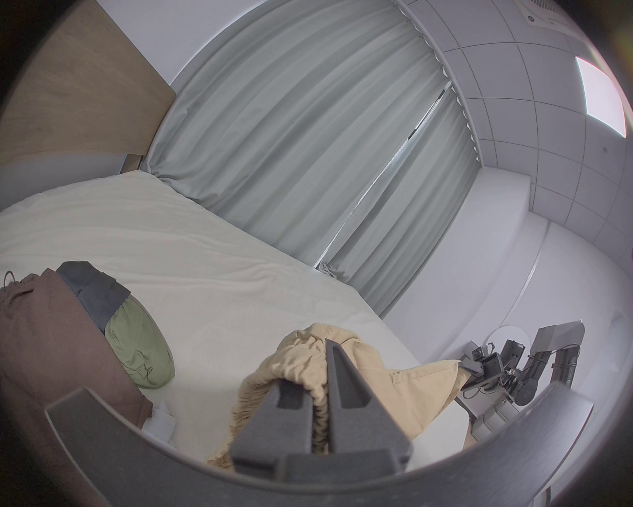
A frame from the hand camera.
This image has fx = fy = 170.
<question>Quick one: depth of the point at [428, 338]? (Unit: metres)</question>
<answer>1.68 m</answer>
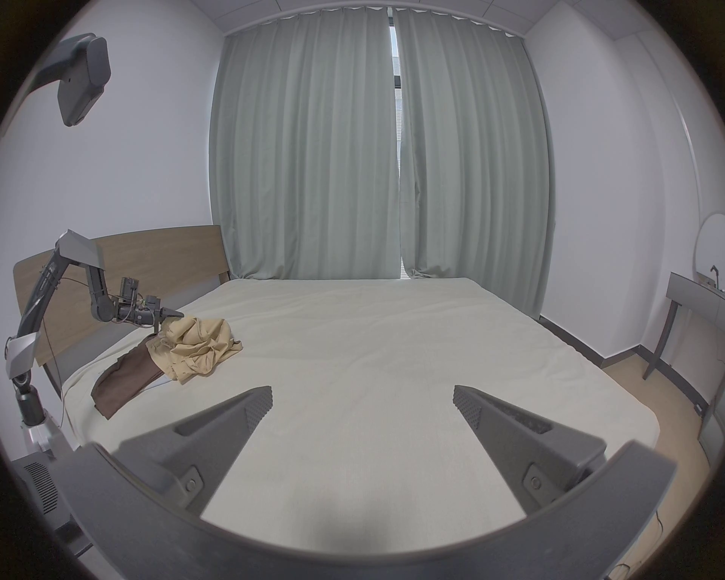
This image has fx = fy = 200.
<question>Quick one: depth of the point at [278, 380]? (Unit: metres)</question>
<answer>0.47 m</answer>
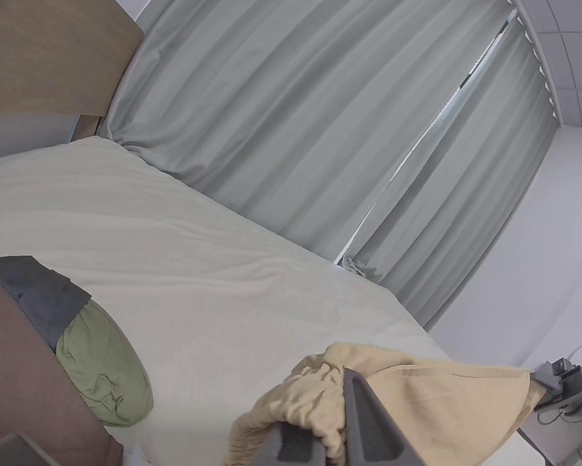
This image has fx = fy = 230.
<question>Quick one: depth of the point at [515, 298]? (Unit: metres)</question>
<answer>1.33 m</answer>
